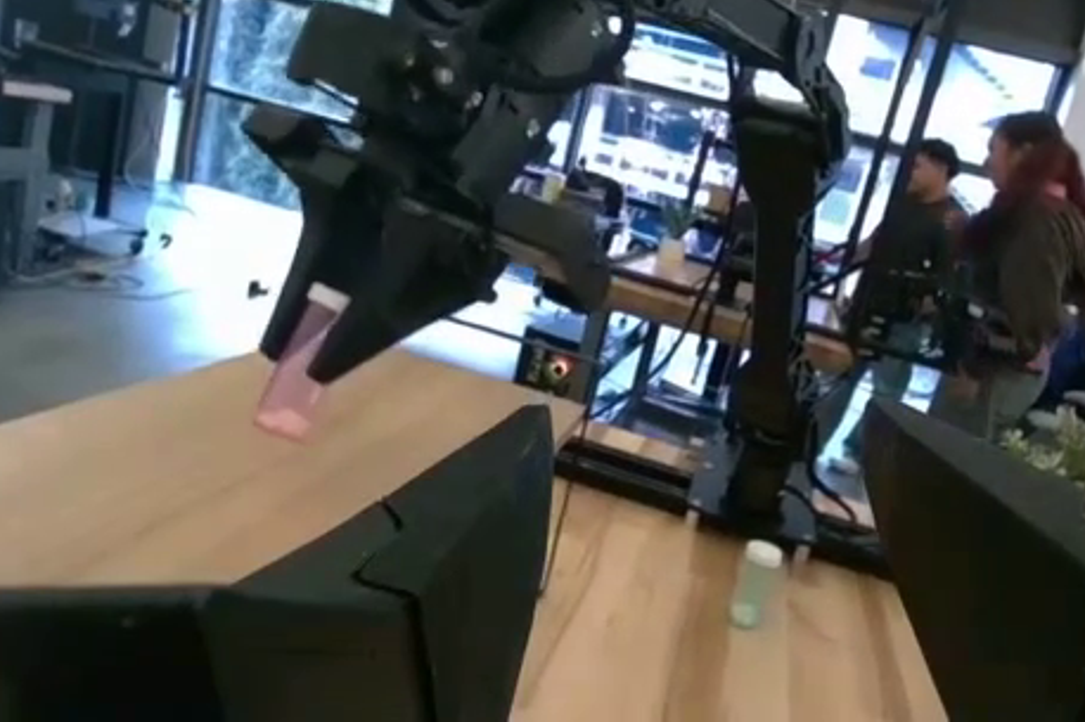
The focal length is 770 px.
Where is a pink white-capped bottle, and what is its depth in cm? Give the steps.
Position in the image: (292, 394)
Edges: (279, 433), (326, 287)
Apparent span = sqrt((326 - 279)^2 + (433 - 287)^2) = 153 px
Real span ≈ 6.3 cm
Distance from the camera = focal length * real span / apparent span = 770 * 6.3 / 153 = 31.7 cm
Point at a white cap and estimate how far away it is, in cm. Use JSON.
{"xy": [761, 552], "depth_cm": 59.2}
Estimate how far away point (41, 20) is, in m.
3.527
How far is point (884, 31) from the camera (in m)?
4.380
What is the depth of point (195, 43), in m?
4.406
